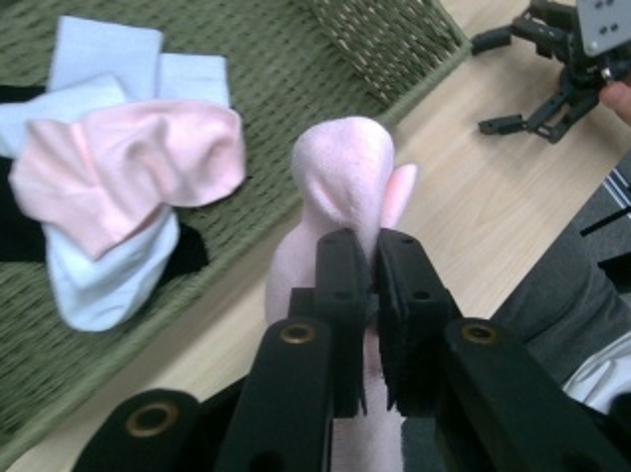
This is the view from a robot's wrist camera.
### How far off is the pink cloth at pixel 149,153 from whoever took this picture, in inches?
About 11.2in from the camera.

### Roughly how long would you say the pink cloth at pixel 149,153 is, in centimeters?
14.6cm, roughly.

